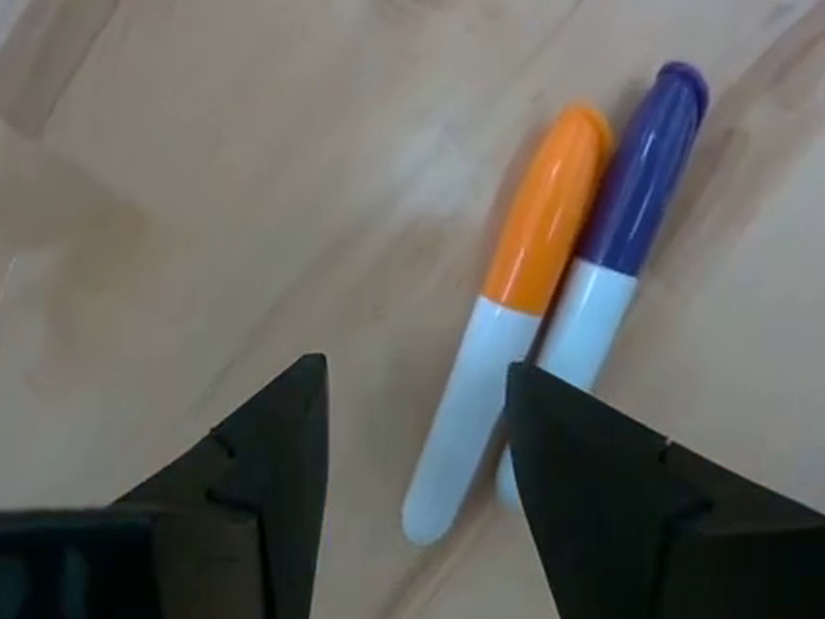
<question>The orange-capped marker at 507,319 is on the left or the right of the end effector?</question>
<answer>It's right for the orange-capped marker at 507,319.</answer>
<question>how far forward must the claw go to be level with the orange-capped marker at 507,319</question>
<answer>About 0.6 cm.</answer>
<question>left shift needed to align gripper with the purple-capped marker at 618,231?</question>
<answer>No</answer>
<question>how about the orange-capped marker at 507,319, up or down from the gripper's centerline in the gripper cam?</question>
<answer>The gripper should go up.</answer>
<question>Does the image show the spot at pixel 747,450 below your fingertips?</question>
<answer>Yes.</answer>
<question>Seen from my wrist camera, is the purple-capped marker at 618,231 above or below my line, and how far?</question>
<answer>The purple-capped marker at 618,231 is 2.5 cm up.</answer>
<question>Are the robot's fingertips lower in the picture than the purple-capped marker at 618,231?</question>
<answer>Yes.</answer>
